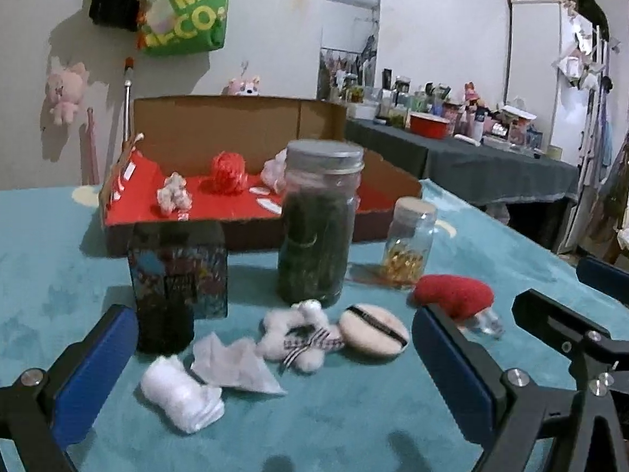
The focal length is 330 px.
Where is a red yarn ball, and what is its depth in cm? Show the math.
Location: (226, 171)
Edge pixels: (229, 152), (229, 194)
Apparent span = 194 - 152 = 42 px
Real span ≈ 6.2 cm
Distance from the camera = focal length × real span / apparent span = 330 × 6.2 / 42 = 48.7 cm
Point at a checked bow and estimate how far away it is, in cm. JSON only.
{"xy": [308, 342], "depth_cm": 20.2}
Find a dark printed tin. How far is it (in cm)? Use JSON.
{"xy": [177, 269], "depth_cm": 21.4}
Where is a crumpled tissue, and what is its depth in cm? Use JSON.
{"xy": [237, 365], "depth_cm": 17.8}
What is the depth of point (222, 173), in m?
0.458
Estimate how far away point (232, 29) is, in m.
1.217
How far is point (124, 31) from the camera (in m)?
1.104
